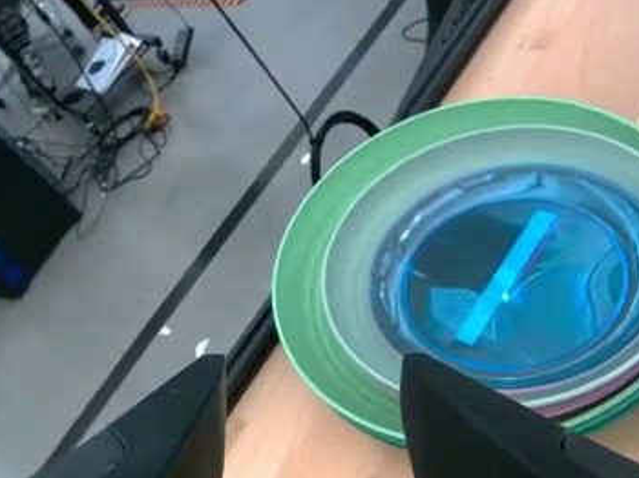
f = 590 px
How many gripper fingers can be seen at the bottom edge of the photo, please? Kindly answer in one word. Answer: Two
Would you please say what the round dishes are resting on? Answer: The round dishes are resting on a light wooden surface.
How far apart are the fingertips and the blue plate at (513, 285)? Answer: approx 264 mm
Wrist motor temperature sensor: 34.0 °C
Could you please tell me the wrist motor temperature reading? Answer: 34.0 °C
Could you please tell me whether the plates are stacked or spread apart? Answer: Stacked together
